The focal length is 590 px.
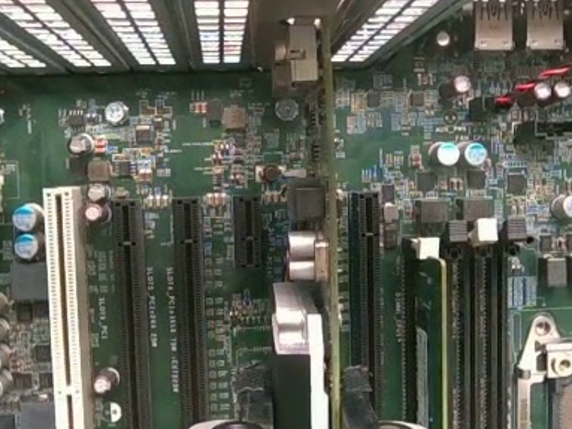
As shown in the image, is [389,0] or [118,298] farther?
[118,298]

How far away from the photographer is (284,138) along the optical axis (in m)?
0.205

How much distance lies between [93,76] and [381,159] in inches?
4.07

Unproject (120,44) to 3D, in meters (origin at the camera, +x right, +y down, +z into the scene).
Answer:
(-0.044, -0.046, 0.156)

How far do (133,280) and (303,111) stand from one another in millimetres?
83

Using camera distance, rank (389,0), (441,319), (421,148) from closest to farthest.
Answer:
(389,0)
(441,319)
(421,148)

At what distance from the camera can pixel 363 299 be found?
0.685 ft

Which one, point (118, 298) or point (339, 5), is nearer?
point (339, 5)

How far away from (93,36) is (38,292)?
93mm

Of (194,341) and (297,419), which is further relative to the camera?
(194,341)

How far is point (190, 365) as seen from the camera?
8.11 inches

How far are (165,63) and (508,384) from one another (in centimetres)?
16.6

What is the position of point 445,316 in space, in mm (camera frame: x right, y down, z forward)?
(50, 32, 187)

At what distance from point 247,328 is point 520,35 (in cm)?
13.7

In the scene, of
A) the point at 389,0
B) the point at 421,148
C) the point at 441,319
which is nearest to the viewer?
the point at 389,0

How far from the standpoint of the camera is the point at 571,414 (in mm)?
220

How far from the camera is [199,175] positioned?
0.203 m

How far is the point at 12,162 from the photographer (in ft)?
0.642

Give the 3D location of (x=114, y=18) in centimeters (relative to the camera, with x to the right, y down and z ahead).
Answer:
(-3.9, -4.4, 13.0)

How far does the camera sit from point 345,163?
20.8 cm

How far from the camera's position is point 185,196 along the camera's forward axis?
0.665ft

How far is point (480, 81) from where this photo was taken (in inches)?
8.17
